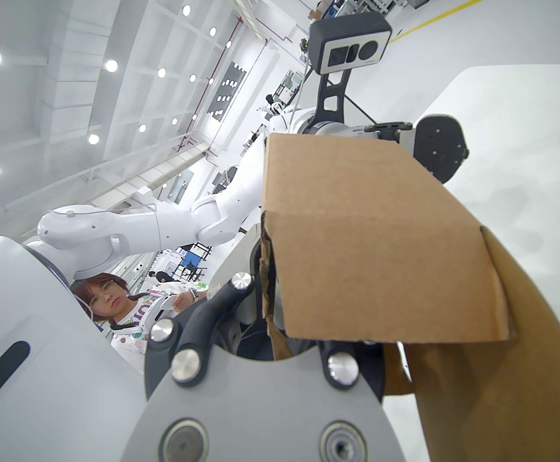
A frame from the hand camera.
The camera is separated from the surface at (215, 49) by 568.6 cm.
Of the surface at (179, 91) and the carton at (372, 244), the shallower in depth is the carton at (372, 244).
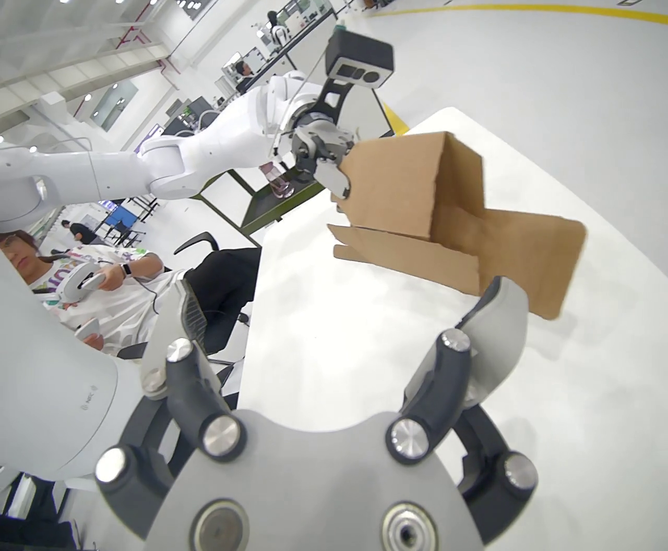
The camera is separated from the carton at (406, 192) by 20.8 cm.
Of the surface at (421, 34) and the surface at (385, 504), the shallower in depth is the surface at (385, 504).
